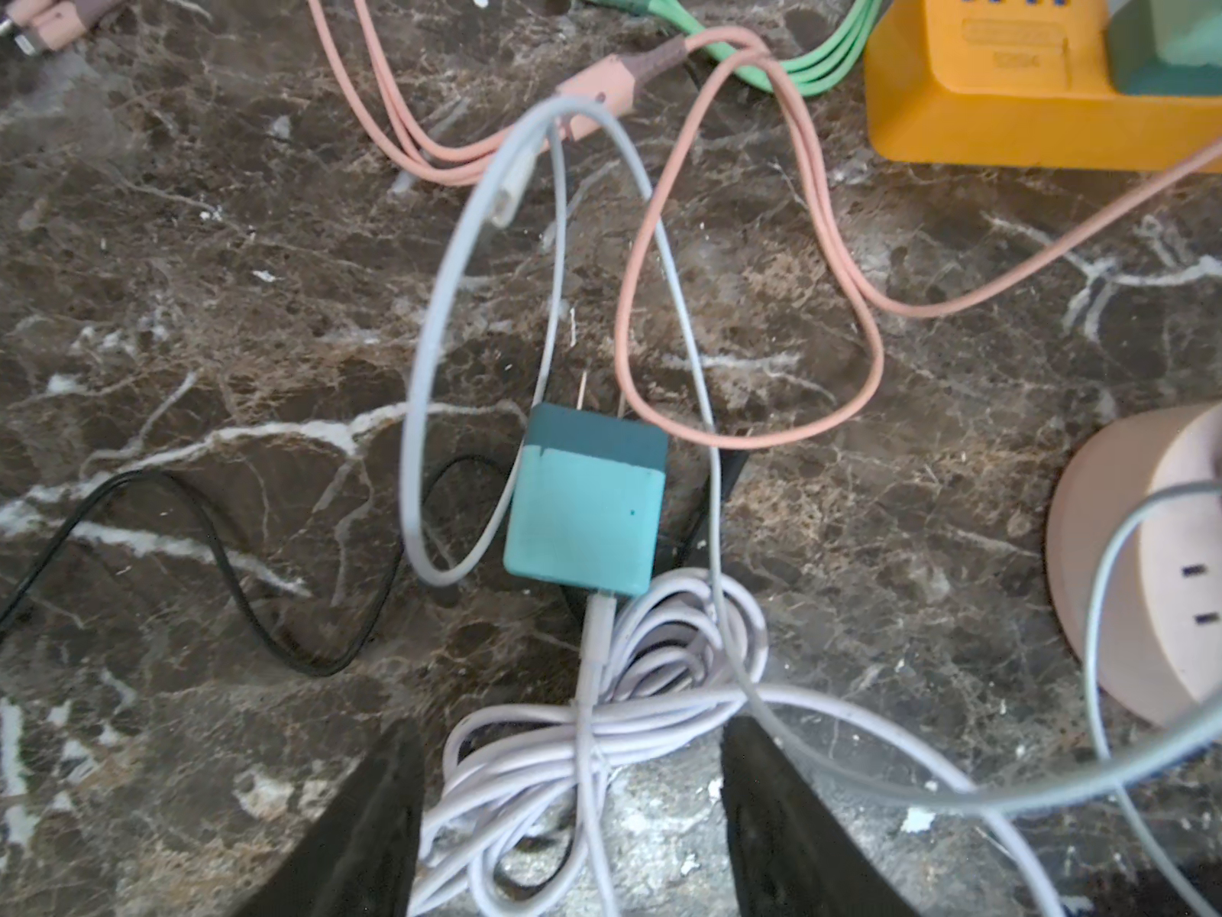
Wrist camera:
Q: Give me the width of the teal plug at <585, 501>, please.
A. 3.1in
B. 0.8in
C. 1.6in
D. 6.1in
A: C.
Q: Tell me the distance from the camera to the teal plug at <585, 501>.
A. 22.0in
B. 13.9in
C. 5.5in
D. 8.7in
A: C.
Q: Find the depth of the bench at <81, 318>.
A. 6.5in
B. 11.3in
C. 19.7in
A: A.
